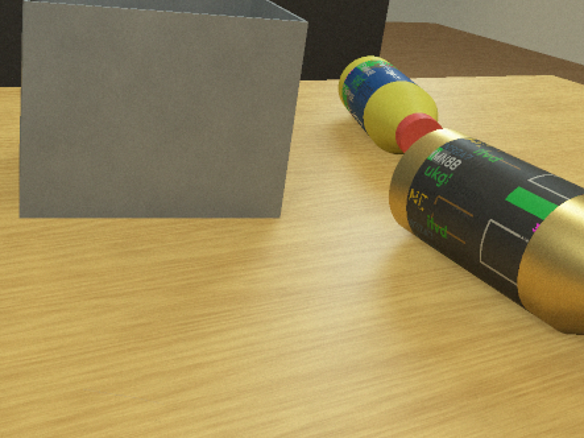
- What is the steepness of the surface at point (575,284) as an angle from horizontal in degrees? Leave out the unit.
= 85
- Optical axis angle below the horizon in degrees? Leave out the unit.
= 23
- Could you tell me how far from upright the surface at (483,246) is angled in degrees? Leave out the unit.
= 4
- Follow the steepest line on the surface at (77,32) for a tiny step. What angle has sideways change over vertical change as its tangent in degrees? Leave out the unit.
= 0
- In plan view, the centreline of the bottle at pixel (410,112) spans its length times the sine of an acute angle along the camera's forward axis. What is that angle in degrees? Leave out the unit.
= 81
